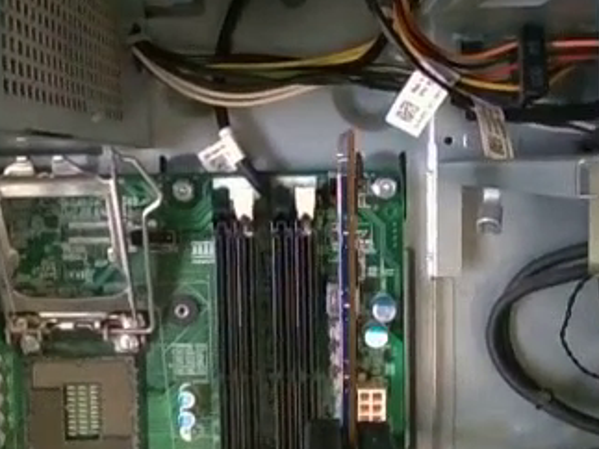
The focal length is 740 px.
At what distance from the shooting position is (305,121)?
271 mm

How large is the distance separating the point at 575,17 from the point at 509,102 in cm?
3.3

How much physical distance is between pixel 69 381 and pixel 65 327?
22mm

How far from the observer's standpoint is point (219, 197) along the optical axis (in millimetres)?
250

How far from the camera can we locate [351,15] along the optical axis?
26.8 centimetres

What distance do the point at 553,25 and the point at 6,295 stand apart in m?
0.207

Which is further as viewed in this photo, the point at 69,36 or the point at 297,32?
the point at 297,32

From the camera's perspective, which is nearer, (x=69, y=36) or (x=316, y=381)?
(x=69, y=36)

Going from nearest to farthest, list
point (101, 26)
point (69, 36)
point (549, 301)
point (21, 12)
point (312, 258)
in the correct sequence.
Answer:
point (21, 12), point (69, 36), point (101, 26), point (312, 258), point (549, 301)

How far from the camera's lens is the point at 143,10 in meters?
0.263

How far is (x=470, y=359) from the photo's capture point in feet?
0.930

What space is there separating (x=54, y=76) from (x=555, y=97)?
0.171 meters

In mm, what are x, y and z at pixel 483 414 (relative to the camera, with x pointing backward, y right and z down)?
(-285, 71, 74)

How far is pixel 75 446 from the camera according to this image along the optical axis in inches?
10.65

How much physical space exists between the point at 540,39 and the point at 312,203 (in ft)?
0.300

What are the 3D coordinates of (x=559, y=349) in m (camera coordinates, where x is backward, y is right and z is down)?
(-0.282, 0.100, 0.048)

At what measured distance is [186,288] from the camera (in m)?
0.266

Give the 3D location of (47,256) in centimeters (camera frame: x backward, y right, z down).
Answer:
(-26.5, -9.1, 1.2)

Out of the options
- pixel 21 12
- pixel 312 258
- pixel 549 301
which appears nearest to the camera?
pixel 21 12

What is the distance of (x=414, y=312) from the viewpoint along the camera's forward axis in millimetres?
277

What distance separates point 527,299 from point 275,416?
106 mm

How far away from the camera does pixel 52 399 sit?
0.268 m

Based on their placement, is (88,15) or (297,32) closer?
(88,15)
